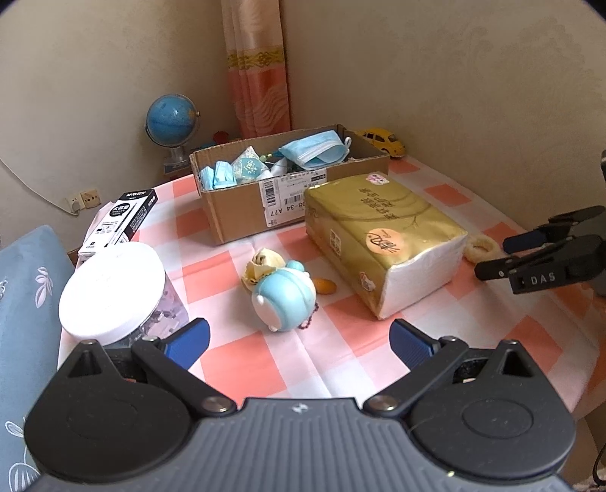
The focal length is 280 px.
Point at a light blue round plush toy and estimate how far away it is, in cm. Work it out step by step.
Location: (283, 296)
Edges: (258, 315), (312, 282)
Apparent size = √((312 − 258)² + (315 − 282)²) = 63 px
Actual size ≈ 4.7 cm
Distance = focal length × actual size / apparent size = 280 × 4.7 / 63 = 20.9 cm
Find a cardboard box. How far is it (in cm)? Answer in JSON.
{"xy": [234, 210], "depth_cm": 28.3}
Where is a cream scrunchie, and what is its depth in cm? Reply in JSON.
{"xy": [480, 248], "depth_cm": 27.1}
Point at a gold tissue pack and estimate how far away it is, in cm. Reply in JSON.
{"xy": [390, 243], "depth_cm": 20.1}
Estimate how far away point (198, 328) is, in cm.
12.4
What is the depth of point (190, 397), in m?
0.062
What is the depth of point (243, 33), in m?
0.632
